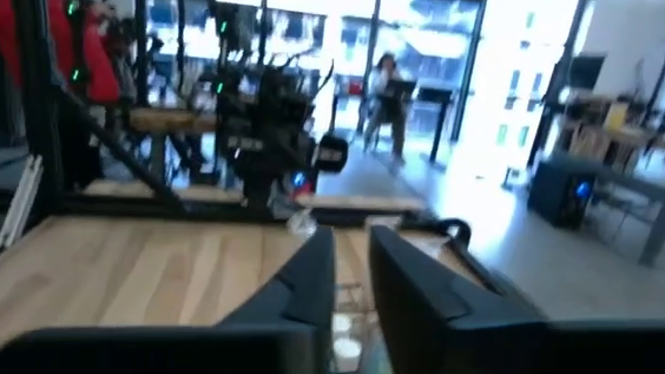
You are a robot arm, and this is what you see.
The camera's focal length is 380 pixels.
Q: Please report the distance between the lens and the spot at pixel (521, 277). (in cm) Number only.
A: 225.4
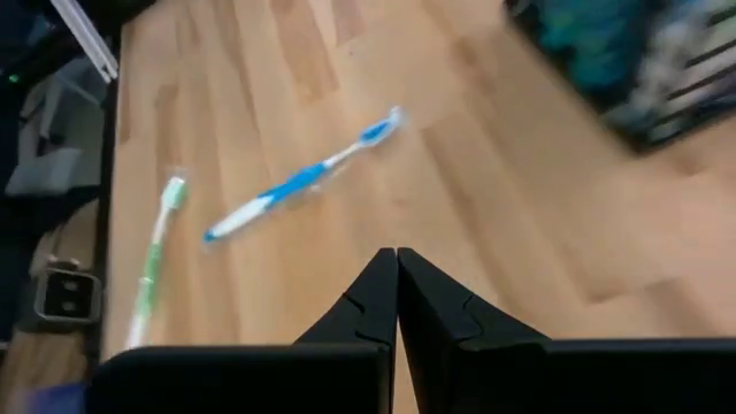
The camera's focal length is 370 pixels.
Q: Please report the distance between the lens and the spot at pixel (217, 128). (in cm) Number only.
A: 37.1
